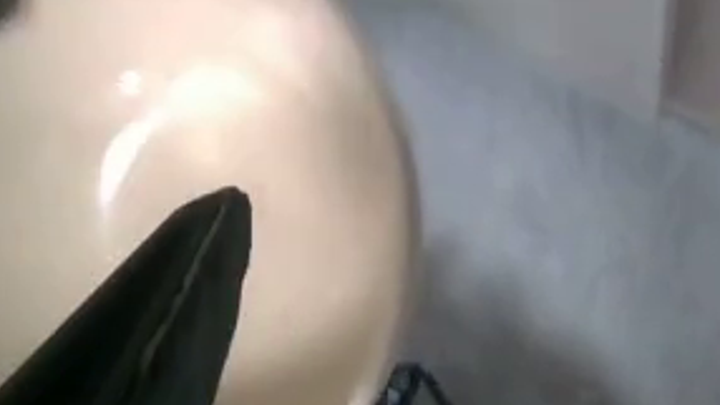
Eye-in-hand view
Query: How far away from the viewer does the spot at pixel (534,91) sit? Give it in cm. Digits only.
Result: 76.9
Query: How far away from the viewer does the spot at pixel (673,142) sit? Give it in cm. Digits only.
Result: 71.7
Query: How far away from the viewer does the spot at pixel (482,315) sit? Give it in cm. Digits only.
Result: 74.5
Query: How far away from the viewer does the spot at pixel (620,41) sit? Give it in cm. Digits only.
Result: 50.7
Query: How far away from the viewer does the spot at pixel (451,267) sit? Give it in cm. Digits only.
Result: 76.4
Query: How far away from the viewer does the spot at pixel (582,205) sit? Give it in cm. Digits only.
Result: 73.3
